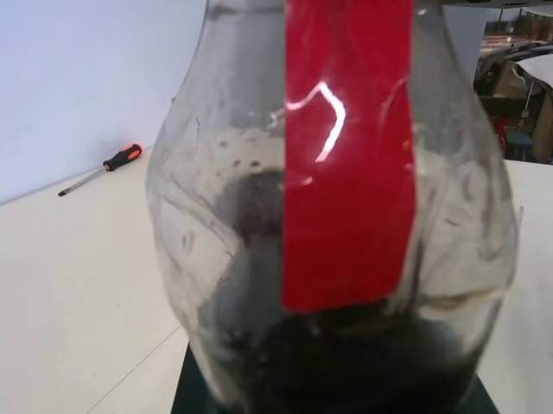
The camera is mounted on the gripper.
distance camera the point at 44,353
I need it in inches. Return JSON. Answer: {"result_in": 10.3}
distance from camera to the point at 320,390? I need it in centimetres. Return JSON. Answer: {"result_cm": 8.5}
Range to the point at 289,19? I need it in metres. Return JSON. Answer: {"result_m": 0.088}
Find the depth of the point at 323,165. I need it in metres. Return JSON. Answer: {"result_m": 0.086}
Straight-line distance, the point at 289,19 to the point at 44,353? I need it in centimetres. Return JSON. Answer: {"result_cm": 29.9}
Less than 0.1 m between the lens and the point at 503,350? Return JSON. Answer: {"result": false}
